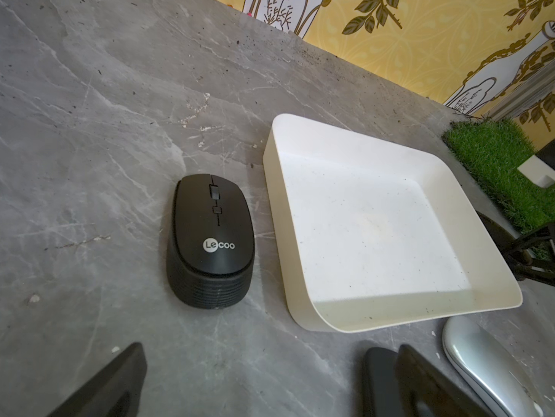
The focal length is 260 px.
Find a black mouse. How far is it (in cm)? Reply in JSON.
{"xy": [209, 262], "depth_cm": 15.7}
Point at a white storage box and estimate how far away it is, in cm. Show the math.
Position in the image: (390, 255)
Opposite edges: (378, 139), (407, 322)
Size in the image = √((407 - 378)² + (322 - 139)²) = 185 px
Actual size ≈ 18.9 cm
Distance from the camera = focal length · actual size / size in the image = 260 · 18.9 / 185 = 26.6 cm
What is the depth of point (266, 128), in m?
0.294
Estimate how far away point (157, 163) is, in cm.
21.1
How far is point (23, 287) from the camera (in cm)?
13.9
